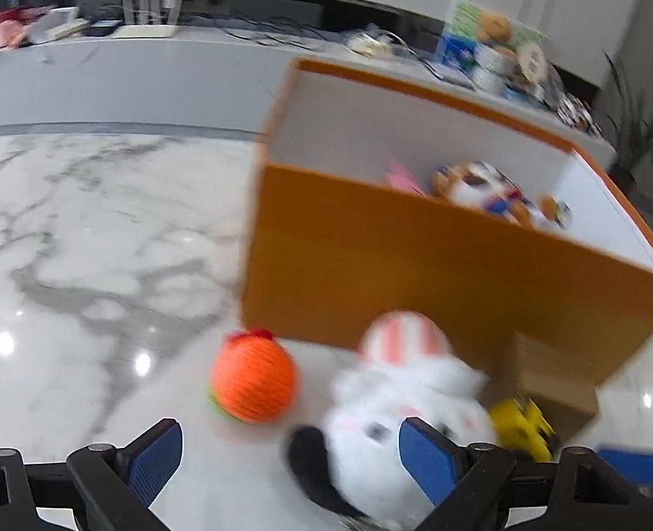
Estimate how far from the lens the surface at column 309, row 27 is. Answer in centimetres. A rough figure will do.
145 cm
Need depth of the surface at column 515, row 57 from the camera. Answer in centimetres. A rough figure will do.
135 cm
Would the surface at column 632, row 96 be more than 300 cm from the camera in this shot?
no
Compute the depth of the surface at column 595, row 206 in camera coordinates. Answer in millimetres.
355 mm
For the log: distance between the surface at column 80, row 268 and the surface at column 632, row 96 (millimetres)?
2067 mm
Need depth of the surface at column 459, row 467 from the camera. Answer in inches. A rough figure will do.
4 in
